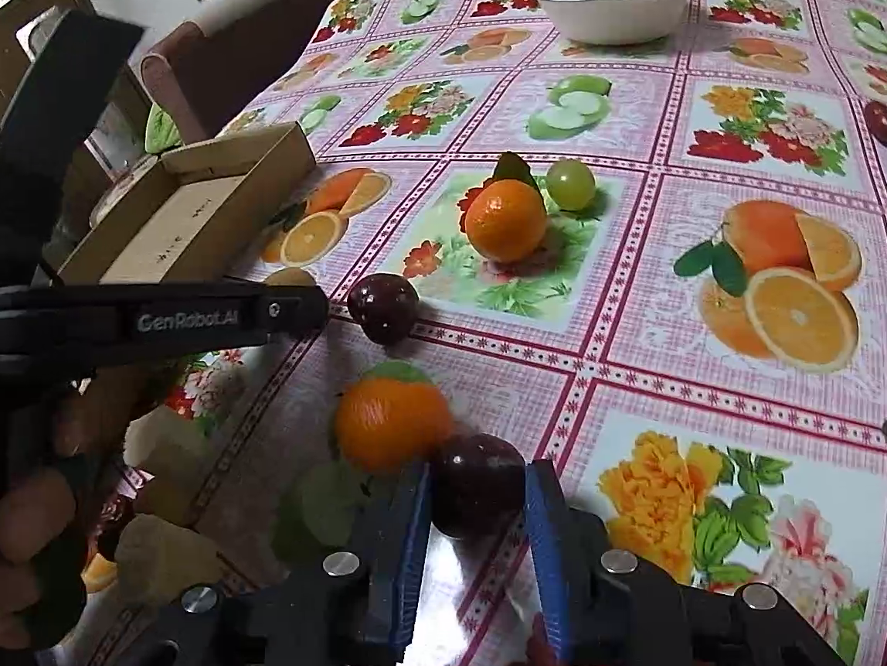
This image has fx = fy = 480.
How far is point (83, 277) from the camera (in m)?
0.310
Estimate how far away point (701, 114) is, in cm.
23.0
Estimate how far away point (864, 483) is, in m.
0.104
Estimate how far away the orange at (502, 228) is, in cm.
18.9
